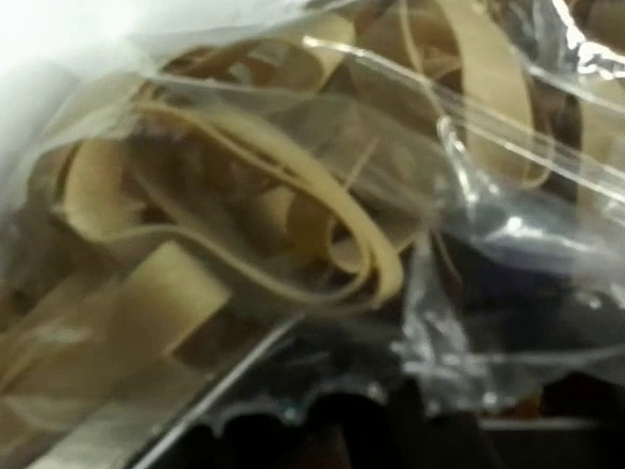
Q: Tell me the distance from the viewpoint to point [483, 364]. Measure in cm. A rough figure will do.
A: ~11 centimeters.
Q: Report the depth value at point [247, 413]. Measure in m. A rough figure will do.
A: ~0.11 meters.
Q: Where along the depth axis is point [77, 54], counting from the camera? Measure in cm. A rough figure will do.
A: ~14 centimeters.
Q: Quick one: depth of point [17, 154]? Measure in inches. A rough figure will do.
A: ~5 inches.
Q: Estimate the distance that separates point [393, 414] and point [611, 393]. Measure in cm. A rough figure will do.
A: ~3 centimeters.
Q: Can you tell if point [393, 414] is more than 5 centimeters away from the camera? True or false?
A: True.
